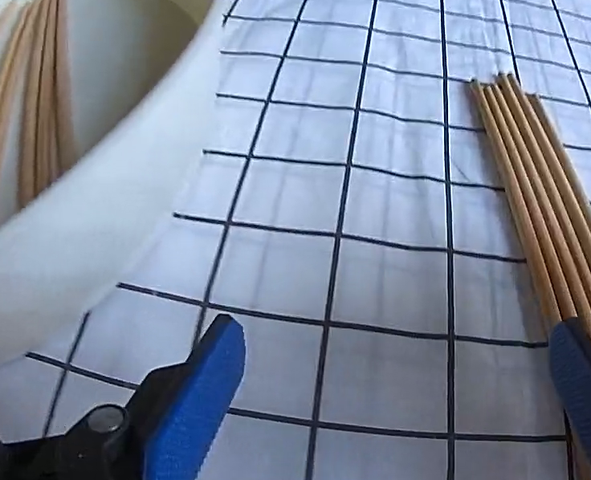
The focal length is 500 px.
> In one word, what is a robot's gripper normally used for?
Grasping
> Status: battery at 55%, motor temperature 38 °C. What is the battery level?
55%
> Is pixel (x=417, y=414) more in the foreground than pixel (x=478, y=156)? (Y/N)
Y
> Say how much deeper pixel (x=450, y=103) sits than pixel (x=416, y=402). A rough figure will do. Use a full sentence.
The camera's distance to pixel (x=450, y=103) is greater than its distance to pixel (x=416, y=402) by 9 centimetres.
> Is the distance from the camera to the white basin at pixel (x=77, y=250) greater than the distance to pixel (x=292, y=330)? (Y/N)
N
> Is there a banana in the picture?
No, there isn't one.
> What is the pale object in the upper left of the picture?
It is a white container with a curved rim.
